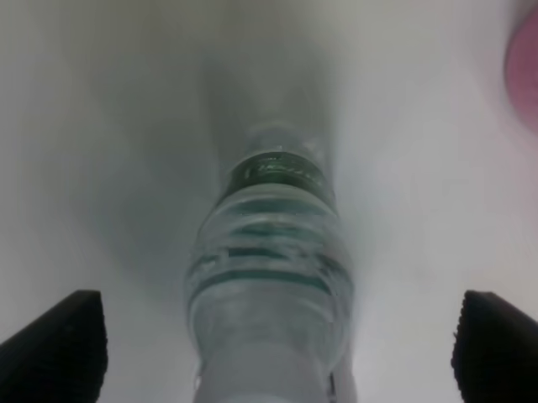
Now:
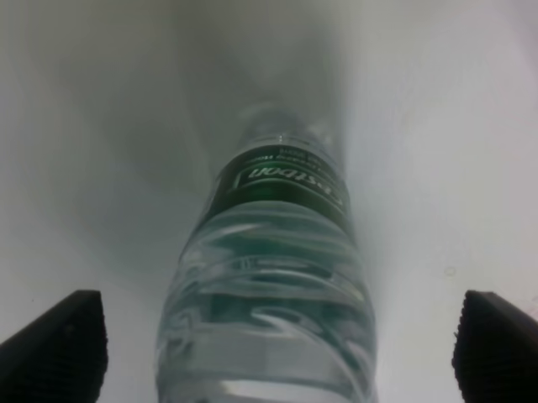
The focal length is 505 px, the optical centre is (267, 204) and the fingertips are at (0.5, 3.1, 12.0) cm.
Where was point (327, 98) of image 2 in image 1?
[319, 120]
